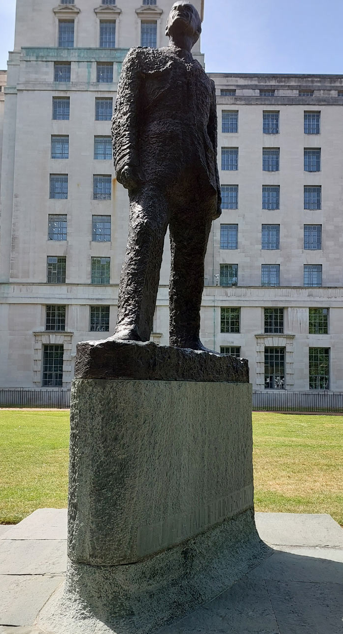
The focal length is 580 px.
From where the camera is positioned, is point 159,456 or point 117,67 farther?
point 117,67

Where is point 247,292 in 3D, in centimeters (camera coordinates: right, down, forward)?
(526, -167, 4010)

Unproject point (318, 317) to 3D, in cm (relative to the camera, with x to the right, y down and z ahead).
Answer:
(1013, 7, 4005)

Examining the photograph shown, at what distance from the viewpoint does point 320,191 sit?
41862 millimetres

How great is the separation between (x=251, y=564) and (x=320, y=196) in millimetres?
40080

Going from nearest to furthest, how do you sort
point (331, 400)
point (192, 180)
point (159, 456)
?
1. point (159, 456)
2. point (192, 180)
3. point (331, 400)

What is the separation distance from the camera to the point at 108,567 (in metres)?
3.20

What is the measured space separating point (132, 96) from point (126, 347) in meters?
2.15

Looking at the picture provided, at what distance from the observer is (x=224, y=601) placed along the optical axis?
3623 millimetres

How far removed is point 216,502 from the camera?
13.9 ft

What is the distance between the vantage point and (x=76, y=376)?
3333mm

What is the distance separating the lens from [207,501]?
13.4 feet

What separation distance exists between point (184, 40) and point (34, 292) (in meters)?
36.1

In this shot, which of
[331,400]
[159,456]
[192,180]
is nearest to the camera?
[159,456]

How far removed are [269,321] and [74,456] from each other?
1490 inches

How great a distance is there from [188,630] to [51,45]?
45.7 metres

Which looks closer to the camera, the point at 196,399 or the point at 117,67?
the point at 196,399

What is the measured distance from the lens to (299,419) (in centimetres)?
2361

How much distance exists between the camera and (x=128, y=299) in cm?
396

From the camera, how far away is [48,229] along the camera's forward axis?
40.5 meters

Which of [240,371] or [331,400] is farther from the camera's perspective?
[331,400]

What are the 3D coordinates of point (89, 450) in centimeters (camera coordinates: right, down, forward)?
(-45, 74, 322)

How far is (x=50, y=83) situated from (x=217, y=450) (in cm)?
4179
